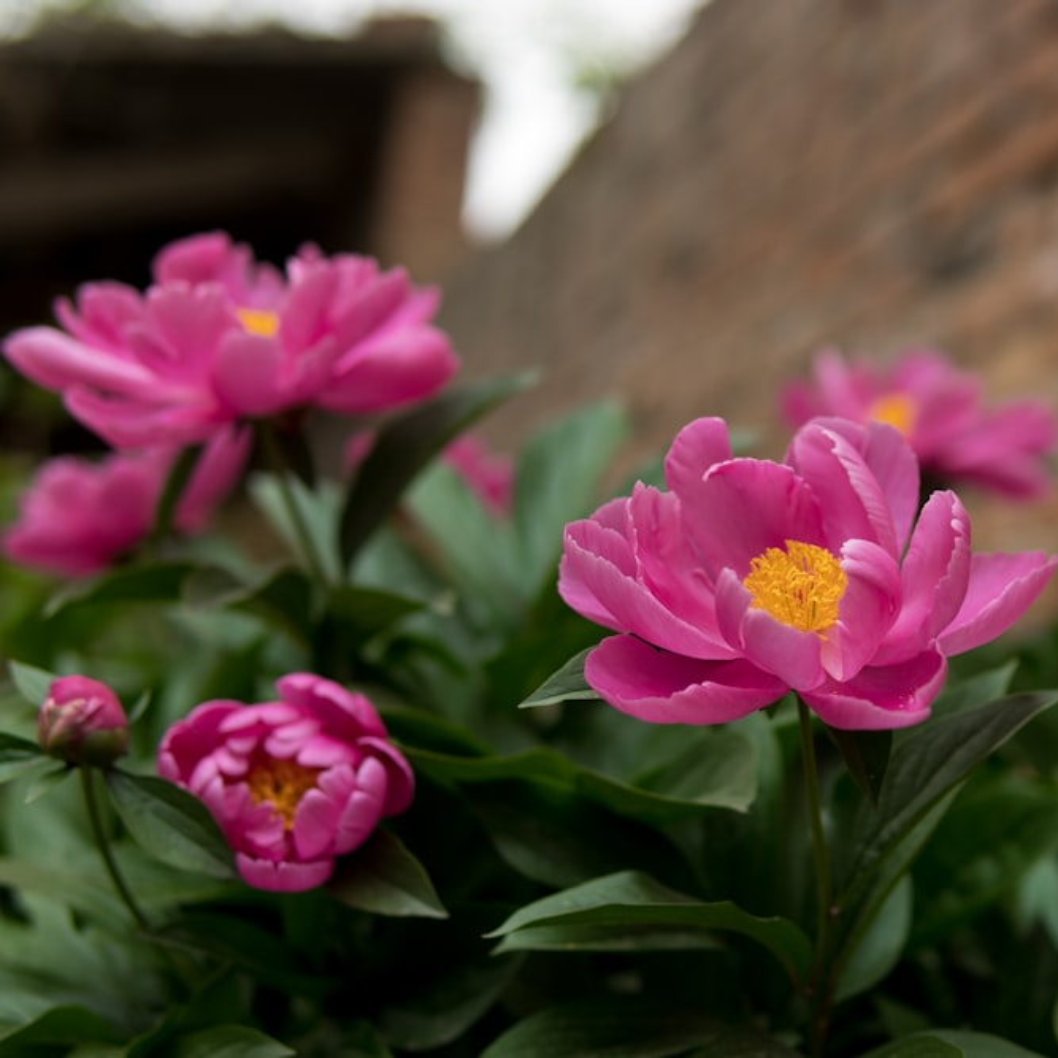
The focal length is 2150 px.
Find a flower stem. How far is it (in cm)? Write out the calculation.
Location: (105, 847)
Edges: (80, 768), (140, 928)
Apparent span = sqrt((140 - 80)**2 + (928 - 768)**2) = 171 px
Real span ~ 4.5 cm
Distance = focal length * real span / apparent span = 2150 * 4.5 / 171 = 56.6 cm
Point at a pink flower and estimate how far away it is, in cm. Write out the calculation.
Location: (787, 581)
Edges: (559, 586), (1049, 571)
Apparent span = sqrt((1049 - 559)**2 + (586 - 571)**2) = 490 px
Real span ~ 12.0 cm
Distance = focal length * real span / apparent span = 2150 * 12.0 / 490 = 52.7 cm
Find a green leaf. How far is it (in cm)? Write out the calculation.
Location: (649, 912)
Edges: (490, 931), (801, 931)
Apparent span = 801 - 490 = 311 px
Real span ~ 7.9 cm
Distance = focal length * real span / apparent span = 2150 * 7.9 / 311 = 54.6 cm
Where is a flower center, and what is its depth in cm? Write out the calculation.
Location: (798, 586)
Edges: (749, 567), (839, 601)
Apparent span = sqrt((839 - 749)**2 + (601 - 567)**2) = 96 px
Real span ~ 2.4 cm
Distance = focal length * real span / apparent span = 2150 * 2.4 / 96 = 53.8 cm
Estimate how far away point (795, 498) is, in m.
0.549
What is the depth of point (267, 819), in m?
0.560
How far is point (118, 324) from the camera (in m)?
0.647
